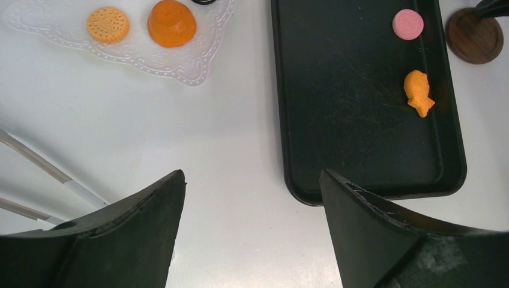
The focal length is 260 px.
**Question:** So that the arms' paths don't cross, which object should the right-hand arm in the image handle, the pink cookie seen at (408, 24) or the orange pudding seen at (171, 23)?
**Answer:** the pink cookie

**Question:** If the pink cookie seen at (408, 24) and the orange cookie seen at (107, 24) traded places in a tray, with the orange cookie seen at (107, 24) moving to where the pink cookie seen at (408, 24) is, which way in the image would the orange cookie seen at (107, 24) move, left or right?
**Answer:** right

